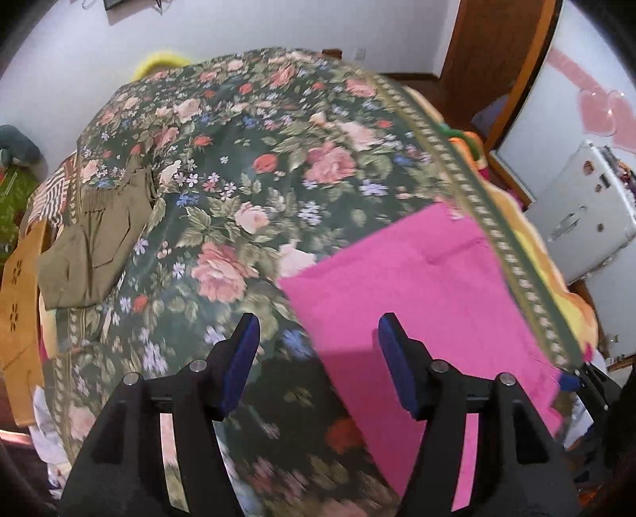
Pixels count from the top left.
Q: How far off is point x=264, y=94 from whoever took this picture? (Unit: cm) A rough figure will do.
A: 36 centimeters
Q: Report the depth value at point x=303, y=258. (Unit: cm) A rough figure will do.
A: 22 centimeters
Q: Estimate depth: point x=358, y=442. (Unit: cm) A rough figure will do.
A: 13 centimeters
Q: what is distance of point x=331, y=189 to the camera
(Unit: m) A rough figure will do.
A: 0.25 meters
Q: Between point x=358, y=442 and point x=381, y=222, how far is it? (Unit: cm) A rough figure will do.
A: 19 centimeters
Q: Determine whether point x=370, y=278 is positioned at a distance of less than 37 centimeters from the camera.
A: Yes
